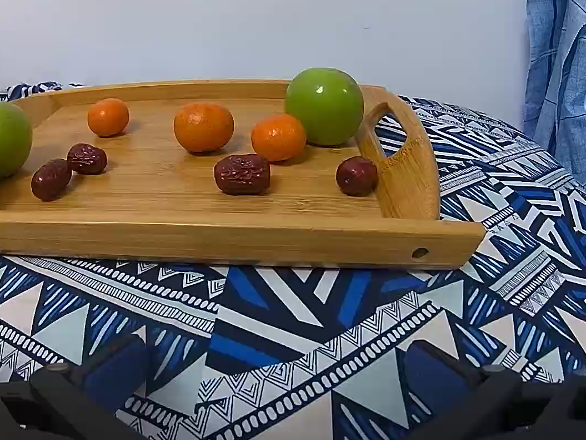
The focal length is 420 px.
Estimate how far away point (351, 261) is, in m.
0.19
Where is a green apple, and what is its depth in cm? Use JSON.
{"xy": [324, 98], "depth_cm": 26.6}
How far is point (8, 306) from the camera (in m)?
0.17
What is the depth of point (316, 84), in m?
0.27
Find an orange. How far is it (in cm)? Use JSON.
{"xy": [203, 125], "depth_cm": 25.9}
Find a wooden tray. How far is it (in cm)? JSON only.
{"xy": [317, 221], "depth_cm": 18.0}
